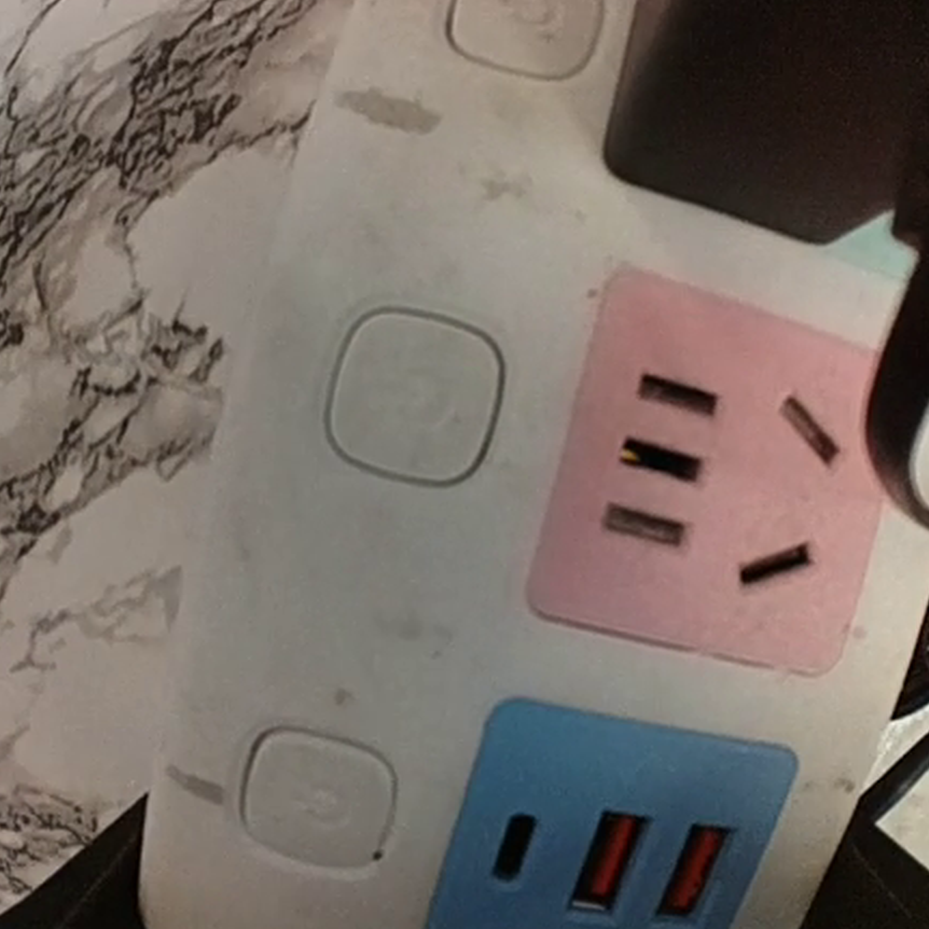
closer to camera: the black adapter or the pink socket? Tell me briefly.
Looks like the black adapter.
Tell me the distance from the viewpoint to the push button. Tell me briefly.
About 0.065 m from the camera.
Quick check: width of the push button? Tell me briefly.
Probably around 0.016 m.
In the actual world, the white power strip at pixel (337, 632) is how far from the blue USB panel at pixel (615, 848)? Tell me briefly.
The distance is about 0.036 m.
